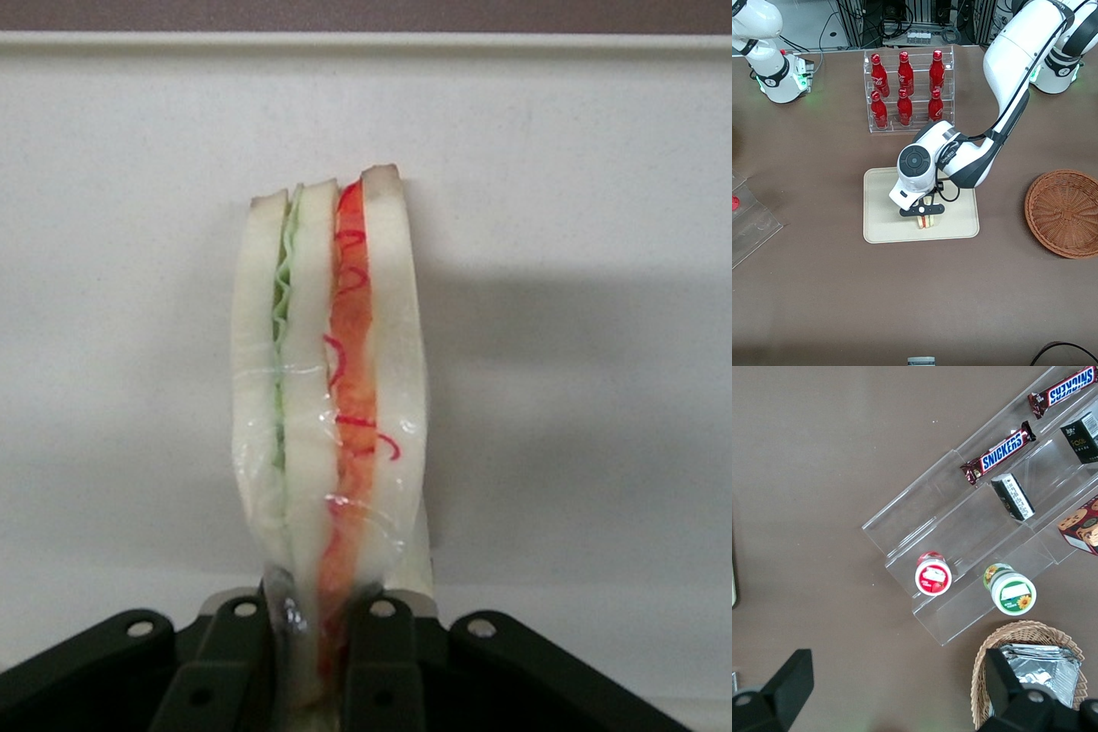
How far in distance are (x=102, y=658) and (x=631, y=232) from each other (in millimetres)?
183

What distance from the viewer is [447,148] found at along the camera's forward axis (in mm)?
185

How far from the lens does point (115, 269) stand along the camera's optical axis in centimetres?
20.4

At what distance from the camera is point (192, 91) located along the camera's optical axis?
0.19 metres

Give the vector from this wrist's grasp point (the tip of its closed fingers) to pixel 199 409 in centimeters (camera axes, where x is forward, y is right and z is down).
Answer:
(5.5, -5.2, -3.9)

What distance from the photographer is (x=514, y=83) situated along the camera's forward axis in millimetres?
179

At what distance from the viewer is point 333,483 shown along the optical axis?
0.404ft

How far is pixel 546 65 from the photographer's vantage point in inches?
6.95

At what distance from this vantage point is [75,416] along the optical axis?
0.22 meters

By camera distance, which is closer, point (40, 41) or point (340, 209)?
point (340, 209)

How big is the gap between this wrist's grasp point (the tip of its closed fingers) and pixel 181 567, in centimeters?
10.4

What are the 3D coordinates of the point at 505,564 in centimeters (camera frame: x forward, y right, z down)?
(22.8, 5.4, 7.7)

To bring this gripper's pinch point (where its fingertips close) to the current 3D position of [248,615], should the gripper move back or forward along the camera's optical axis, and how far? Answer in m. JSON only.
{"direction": "back", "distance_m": 0.049}

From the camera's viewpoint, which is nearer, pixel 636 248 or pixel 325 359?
pixel 325 359

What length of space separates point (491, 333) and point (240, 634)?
12.9cm

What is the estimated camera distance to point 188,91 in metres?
0.19

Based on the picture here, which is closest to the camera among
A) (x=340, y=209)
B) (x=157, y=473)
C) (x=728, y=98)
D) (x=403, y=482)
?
(x=403, y=482)

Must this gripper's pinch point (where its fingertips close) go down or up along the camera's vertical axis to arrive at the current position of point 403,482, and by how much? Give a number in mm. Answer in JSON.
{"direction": "up", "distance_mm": 30}

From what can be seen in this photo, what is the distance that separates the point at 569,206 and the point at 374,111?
0.225ft

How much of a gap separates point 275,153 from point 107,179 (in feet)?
0.19

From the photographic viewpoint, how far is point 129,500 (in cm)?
23.1

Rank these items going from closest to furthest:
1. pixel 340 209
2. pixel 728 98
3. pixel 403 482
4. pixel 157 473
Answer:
pixel 403 482 < pixel 340 209 < pixel 728 98 < pixel 157 473

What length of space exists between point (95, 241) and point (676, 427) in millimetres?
212

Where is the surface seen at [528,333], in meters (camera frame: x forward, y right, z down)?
(0.201, 0.055, -0.011)

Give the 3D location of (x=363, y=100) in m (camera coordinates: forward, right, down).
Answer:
(0.183, -0.001, -0.082)

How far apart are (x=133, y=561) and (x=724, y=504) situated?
0.753 feet
